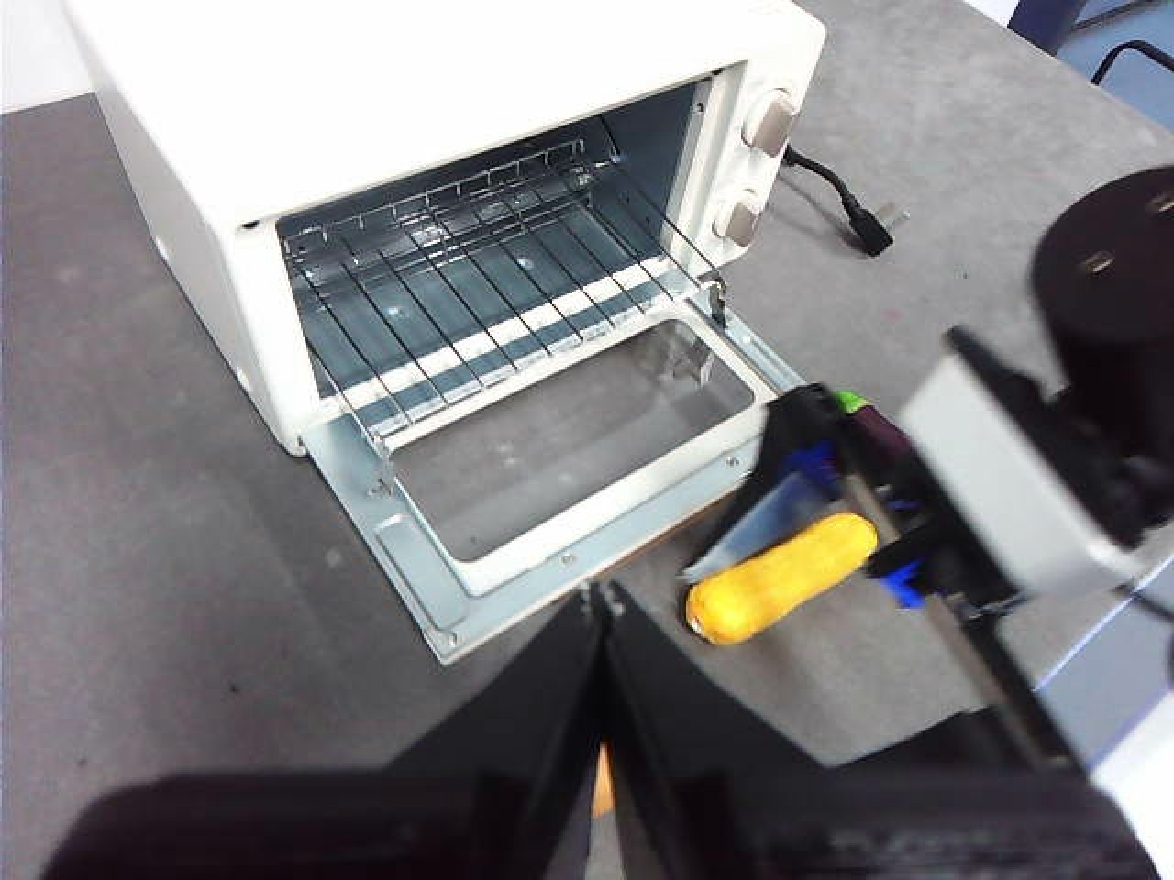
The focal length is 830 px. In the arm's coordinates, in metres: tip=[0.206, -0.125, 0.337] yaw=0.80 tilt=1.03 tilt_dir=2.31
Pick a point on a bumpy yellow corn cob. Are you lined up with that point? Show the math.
Bumpy yellow corn cob: pixel (736, 604)
Where the gripper would land if lowered straight down: below the image
Error right in the image ≈ 0.101 m
Error up in the image ≈ 0.156 m
Image right, in the arm's axes = (cos(yaw), sin(yaw)) = (cos(0.80), sin(0.80)) = (0.697, 0.717)
Image up, in the arm's axes = (-sin(yaw), cos(yaw)) = (-0.717, 0.697)
Move = error right × image right + error up × image up = 0.101 × (0.697, 0.717) + 0.156 × (-0.717, 0.697) = (-0.041, 0.181) m
Target = tip + move = (0.206, -0.125) + (-0.041, 0.181) = (0.165, 0.056) m
Distance to move = √((-0.041)² + 0.181²) = 0.186 m
Lined up (within 0.02 m)? 0.186 ≥ 0.02, so no
